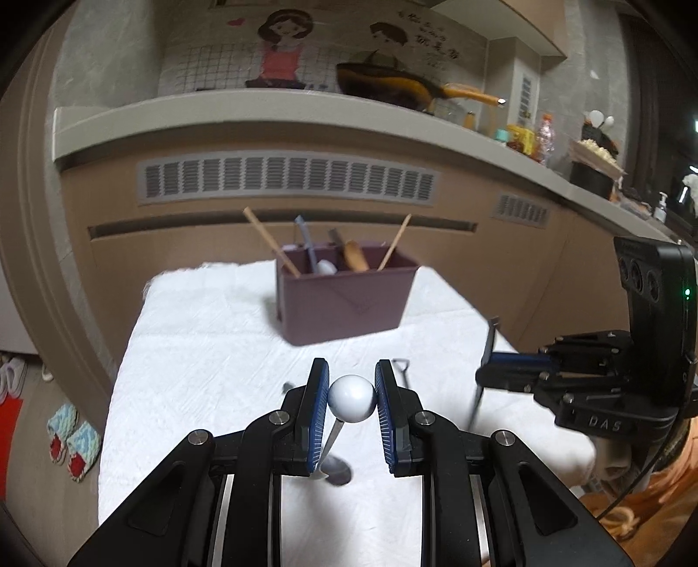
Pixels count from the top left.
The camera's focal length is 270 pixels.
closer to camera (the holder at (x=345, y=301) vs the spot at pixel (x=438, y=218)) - The holder at (x=345, y=301).
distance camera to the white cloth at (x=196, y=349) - 30.5 cm.
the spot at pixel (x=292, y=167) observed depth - 41.8 cm.
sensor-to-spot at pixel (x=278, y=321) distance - 38.3 cm.
